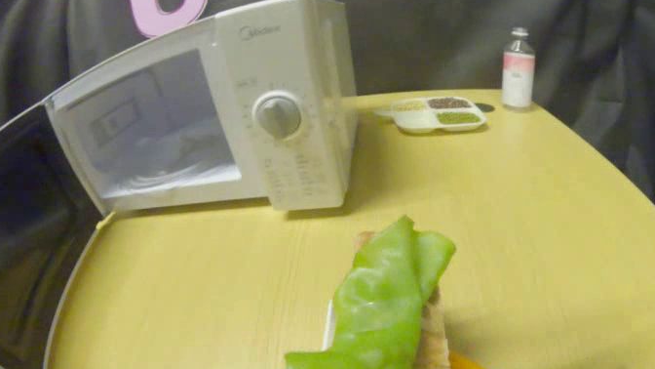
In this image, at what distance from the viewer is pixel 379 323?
0.092 m

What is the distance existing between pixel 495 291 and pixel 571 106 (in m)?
0.715

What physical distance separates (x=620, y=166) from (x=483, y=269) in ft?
2.559

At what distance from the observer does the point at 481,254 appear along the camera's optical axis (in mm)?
251

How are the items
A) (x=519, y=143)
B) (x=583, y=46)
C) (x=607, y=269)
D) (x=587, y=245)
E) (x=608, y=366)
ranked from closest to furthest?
(x=608, y=366), (x=607, y=269), (x=587, y=245), (x=519, y=143), (x=583, y=46)

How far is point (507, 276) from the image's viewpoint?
0.222 meters

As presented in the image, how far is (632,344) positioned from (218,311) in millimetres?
363

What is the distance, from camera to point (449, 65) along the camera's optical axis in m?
0.613

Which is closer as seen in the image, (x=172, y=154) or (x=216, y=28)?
(x=216, y=28)

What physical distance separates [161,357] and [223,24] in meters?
0.330

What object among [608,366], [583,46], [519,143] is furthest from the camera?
[583,46]

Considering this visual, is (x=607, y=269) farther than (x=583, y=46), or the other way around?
(x=583, y=46)

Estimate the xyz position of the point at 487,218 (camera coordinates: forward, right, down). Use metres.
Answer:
(0.288, 0.164, 0.037)

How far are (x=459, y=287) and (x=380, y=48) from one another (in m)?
0.579

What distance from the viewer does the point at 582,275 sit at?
0.646 feet

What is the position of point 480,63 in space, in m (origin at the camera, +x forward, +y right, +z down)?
(0.595, 0.323, -0.320)

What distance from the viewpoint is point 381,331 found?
0.090m

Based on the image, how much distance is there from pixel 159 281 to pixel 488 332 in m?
0.334

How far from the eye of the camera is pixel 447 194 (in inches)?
13.13

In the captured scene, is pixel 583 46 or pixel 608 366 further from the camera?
pixel 583 46

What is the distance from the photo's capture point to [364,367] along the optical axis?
0.079 metres

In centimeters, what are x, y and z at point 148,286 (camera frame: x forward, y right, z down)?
(29.8, -21.1, 12.0)

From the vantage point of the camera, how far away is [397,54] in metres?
0.616
